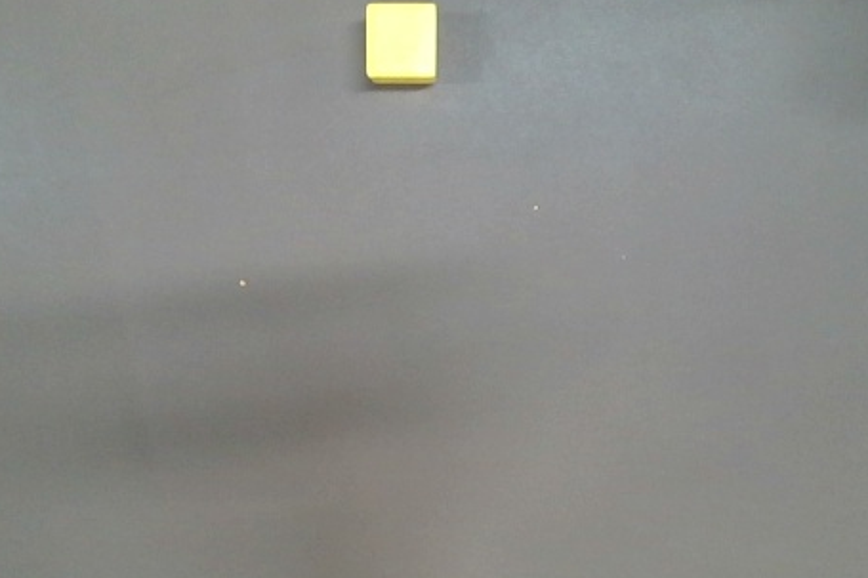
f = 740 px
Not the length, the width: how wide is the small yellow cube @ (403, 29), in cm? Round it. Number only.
5

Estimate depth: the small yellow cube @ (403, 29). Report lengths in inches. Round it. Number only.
20

